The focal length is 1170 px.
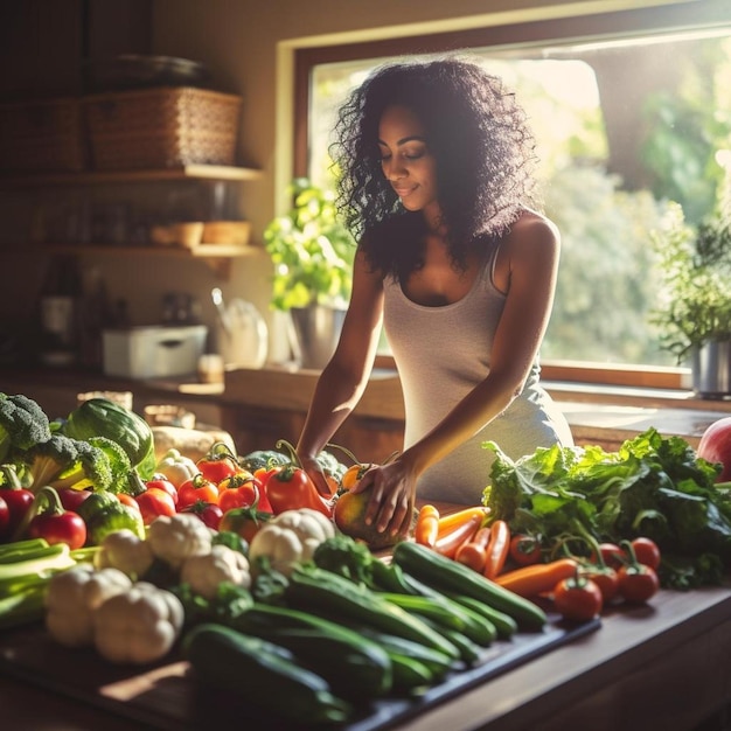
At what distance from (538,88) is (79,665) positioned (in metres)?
3.06

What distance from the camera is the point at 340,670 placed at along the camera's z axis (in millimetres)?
1188

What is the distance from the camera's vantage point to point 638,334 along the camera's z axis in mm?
3850

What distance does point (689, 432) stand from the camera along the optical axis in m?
3.00

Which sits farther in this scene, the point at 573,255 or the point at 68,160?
the point at 68,160

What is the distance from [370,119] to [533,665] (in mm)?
1275

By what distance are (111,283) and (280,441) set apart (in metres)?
3.13

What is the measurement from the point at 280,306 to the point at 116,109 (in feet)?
3.49

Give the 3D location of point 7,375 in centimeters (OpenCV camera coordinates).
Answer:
(-143, 4, 470)

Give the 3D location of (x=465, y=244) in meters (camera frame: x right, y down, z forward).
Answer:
(0.20, -0.24, 2.30)

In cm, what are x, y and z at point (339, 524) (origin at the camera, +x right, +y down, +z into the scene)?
(-4, 24, 179)

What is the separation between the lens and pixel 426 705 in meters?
1.19

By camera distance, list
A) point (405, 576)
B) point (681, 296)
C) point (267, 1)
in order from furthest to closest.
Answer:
point (267, 1)
point (681, 296)
point (405, 576)

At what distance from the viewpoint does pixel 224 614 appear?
4.28 ft

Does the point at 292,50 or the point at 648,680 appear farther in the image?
the point at 292,50

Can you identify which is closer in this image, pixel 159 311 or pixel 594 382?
pixel 594 382

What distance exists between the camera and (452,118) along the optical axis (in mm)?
2221

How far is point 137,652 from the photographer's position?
1290 millimetres

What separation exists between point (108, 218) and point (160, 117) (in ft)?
1.91

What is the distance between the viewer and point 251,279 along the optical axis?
4516mm

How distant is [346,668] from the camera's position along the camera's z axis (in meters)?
1.18

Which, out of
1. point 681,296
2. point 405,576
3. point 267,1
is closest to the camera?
point 405,576

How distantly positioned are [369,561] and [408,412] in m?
1.10
